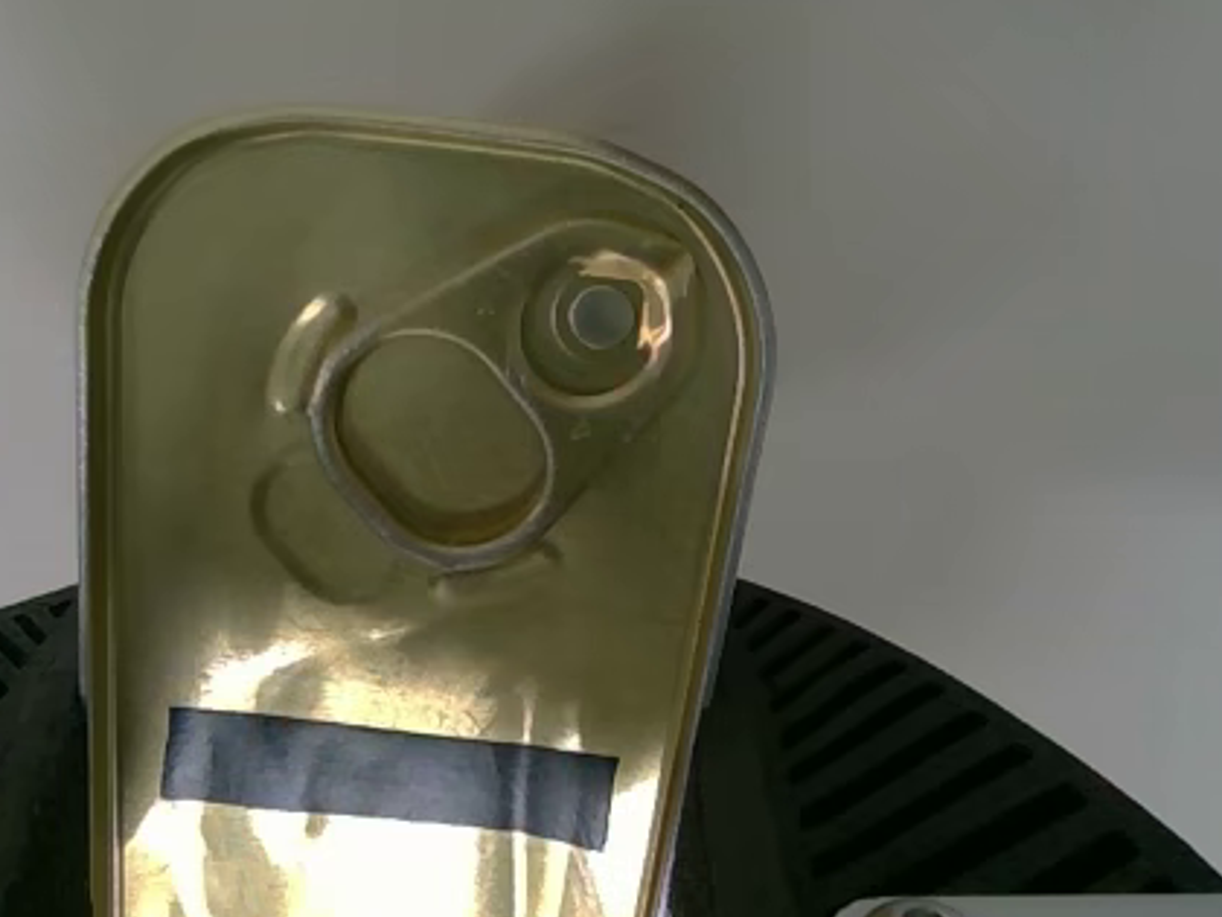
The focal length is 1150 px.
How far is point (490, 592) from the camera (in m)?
0.093
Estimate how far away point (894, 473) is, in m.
0.173
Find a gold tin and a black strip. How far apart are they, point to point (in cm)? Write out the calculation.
Gold tin: at (426, 376), depth ≈ 9.0 cm
Black strip: at (225, 755), depth ≈ 9.7 cm
Difference across the image ≈ 3.6 cm
Depth difference = 9.7 - 9.0 = 0.7 cm
Total distance = √(difference across the image² + depth difference²) = √(3.6² + 0.7²) = 3.7 cm
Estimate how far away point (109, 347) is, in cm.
9.1
